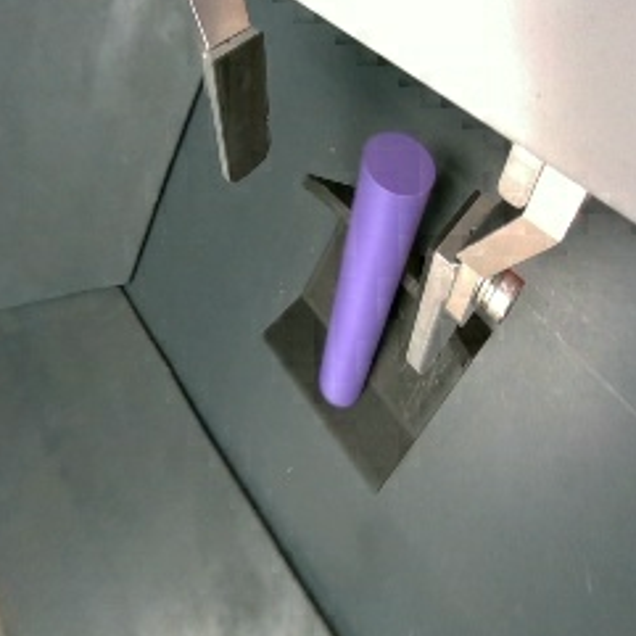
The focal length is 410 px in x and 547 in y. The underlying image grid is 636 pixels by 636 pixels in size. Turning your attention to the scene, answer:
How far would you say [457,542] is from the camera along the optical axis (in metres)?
0.291

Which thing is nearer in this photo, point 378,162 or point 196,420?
point 378,162

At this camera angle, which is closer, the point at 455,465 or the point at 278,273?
the point at 455,465

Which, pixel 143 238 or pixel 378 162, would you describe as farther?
pixel 143 238

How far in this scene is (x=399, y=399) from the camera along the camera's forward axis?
0.296 metres

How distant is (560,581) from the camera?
260 mm

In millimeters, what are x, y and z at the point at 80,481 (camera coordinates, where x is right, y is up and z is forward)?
(-222, -115, 375)

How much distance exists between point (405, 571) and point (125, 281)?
345 mm

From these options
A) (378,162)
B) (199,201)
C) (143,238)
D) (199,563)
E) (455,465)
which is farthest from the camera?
(143,238)

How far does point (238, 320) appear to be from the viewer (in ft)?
1.222

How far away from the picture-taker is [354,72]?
29.9cm

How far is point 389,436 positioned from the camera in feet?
0.957

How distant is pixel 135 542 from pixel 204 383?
12.1cm

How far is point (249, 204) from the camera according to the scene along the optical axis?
356mm

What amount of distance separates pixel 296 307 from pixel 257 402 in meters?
0.087

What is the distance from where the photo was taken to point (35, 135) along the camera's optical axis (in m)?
0.365

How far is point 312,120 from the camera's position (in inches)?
12.53

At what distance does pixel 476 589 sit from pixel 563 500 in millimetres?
77

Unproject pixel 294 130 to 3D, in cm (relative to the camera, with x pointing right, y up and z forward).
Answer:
(-1.9, 11.2, 32.7)

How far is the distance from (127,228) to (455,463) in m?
0.344

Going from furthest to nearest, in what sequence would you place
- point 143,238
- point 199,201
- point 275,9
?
1. point 143,238
2. point 199,201
3. point 275,9

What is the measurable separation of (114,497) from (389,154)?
340 mm

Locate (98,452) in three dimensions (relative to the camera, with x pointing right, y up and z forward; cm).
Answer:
(-20.9, -9.7, 38.5)
